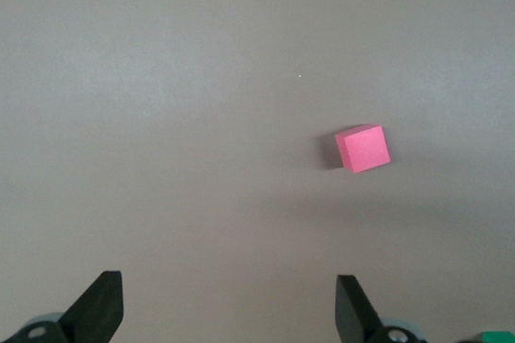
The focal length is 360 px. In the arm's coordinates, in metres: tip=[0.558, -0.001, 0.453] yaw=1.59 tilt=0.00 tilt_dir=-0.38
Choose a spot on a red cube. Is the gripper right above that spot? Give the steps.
Red cube: pixel (361, 149)
Spot straight below the gripper: (247, 169)
Offset right in the picture ≈ 0.177 m
Offset up in the picture ≈ 0.035 m
Picture right, in the arm's axes = (cos(yaw), sin(yaw)) = (cos(1.59), sin(1.59)) = (-0.019, 1.000)
Picture up, in the arm's axes = (-sin(yaw), cos(yaw)) = (-1.000, -0.019)
Move = offset right × picture right + offset up × picture up = 0.177 × (-0.019, 1.000) + 0.035 × (-1.000, -0.019) = (-0.038, 0.176) m
New position = tip + move = (0.558, -0.001) + (-0.038, 0.176) = (0.520, 0.175) m
Length of the move = √((-0.038)² + 0.176²) = 0.180 m
Lined up (within 0.02 m)? 0.180 ≥ 0.02, so no
